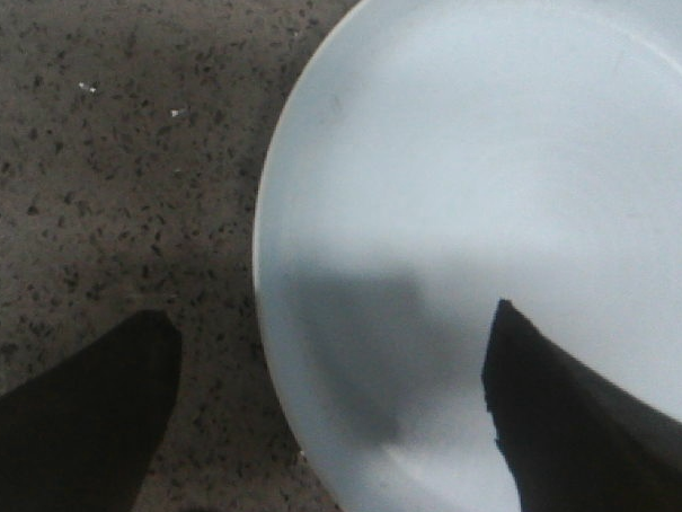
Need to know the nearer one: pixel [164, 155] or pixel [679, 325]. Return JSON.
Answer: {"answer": "pixel [164, 155]"}
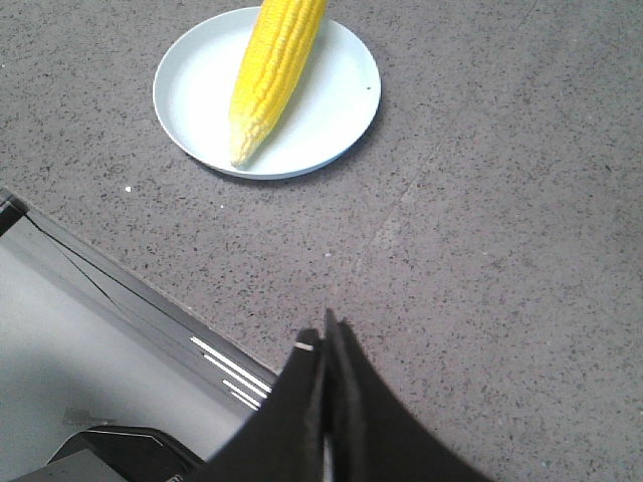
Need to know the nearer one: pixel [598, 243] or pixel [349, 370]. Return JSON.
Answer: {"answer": "pixel [349, 370]"}
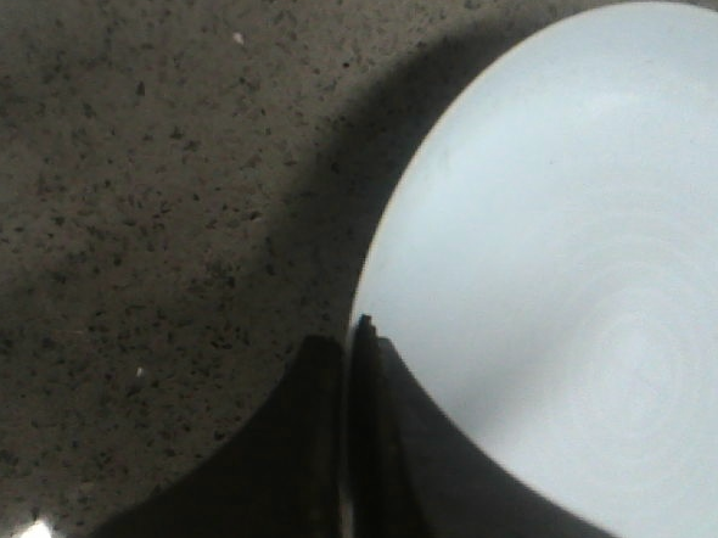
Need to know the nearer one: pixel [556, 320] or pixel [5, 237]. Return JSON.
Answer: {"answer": "pixel [5, 237]"}
